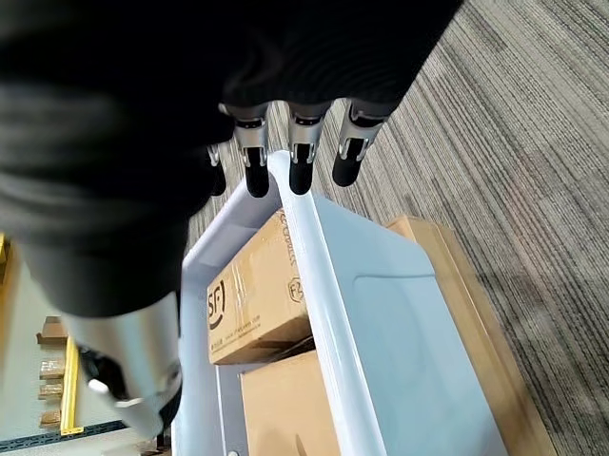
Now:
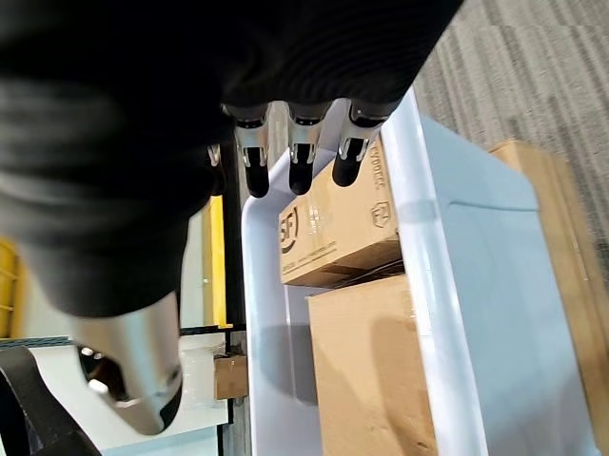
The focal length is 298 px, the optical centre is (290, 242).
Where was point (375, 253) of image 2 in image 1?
[297, 326]
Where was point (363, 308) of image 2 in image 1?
[292, 385]
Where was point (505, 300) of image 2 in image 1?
[415, 365]
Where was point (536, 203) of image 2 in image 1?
[432, 269]
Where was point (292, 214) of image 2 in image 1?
[219, 287]
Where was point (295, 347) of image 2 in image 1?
[227, 438]
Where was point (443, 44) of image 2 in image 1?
hidden
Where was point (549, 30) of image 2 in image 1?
[425, 128]
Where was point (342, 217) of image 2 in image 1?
[264, 291]
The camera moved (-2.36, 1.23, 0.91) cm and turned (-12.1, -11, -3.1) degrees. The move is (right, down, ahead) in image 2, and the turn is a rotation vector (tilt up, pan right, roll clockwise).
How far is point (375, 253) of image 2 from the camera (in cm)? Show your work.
Same point in image 1: (297, 326)
Lens distortion: small
Without the rotation = (297, 326) rotated by (12.1, 11, 3.1) degrees = (351, 264)
Parallax in x = 351 − 375 = -24 px
Pixels from centre = 351 − 290 = 61 px
Depth = (focal length × move right − pixels from centre × move ahead) / parallax = (298 × (-2.36) − 61 × 0.91) / (-24) = (-703.28 − 55.51) / (-24) = -758.79 / (-24) = 31.6 cm
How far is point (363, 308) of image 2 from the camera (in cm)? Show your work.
Same point in image 1: (292, 385)
Lens distortion: small
Without the rotation = (292, 385) rotated by (12.1, 11, 3.1) degrees = (342, 317)
Parallax in x = 342 − 363 = -21 px
Pixels from centre = 342 − 290 = 52 px
Depth = (focal length × move right − pixels from centre × move ahead) / parallax = (298 × (-2.36) − 52 × 0.91) / (-21) = (-703.28 − 47.32) / (-21) = -750.6 / (-21) = 35.7 cm
